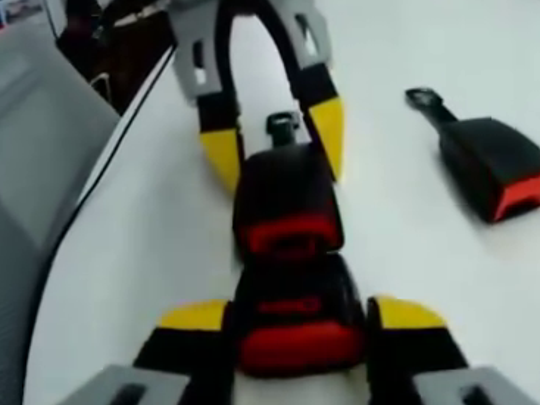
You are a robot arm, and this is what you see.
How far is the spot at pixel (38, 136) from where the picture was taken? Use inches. 9 inches.
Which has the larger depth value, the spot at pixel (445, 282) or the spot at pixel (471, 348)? The spot at pixel (445, 282).
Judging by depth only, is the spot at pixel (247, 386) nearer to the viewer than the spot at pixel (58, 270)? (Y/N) Y.
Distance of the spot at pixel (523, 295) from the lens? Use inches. 4 inches.
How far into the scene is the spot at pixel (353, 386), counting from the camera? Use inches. 4 inches.
